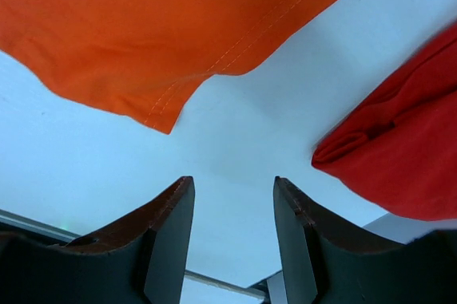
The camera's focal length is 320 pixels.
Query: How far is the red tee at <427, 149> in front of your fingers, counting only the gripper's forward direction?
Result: Around 0.058 metres to go.
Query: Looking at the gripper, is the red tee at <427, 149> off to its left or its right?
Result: The red tee at <427, 149>? right.
